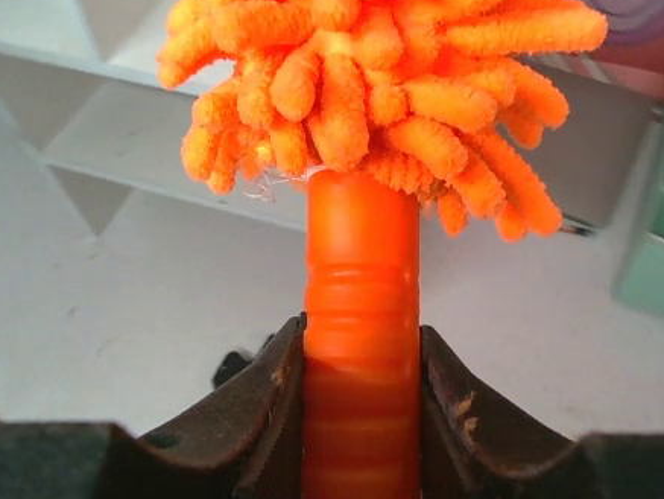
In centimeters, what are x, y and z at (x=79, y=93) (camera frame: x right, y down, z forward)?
(-23.2, -14.3, 57.2)

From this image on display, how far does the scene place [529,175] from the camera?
12.2 cm

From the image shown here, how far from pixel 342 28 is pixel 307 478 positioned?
0.272ft

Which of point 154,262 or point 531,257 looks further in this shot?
point 154,262

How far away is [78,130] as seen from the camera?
0.561 m

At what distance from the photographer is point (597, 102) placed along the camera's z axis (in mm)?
676

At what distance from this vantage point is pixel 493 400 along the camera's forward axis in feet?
0.303

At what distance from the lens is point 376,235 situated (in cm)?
11.9

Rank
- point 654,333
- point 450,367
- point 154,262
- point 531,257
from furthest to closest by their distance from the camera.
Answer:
1. point 154,262
2. point 531,257
3. point 654,333
4. point 450,367

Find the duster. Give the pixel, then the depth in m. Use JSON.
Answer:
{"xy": [374, 29], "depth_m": 0.106}

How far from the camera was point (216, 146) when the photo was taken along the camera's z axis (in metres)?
0.127

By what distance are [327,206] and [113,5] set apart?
1.132 ft

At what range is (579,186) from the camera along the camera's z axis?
0.608 meters

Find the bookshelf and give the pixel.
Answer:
(25,60)

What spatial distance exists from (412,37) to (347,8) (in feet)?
0.041

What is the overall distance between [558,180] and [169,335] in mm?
418

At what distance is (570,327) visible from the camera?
1.736 feet

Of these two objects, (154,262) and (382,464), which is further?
(154,262)

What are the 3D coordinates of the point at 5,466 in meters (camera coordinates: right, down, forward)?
(-0.018, 0.012, 0.035)
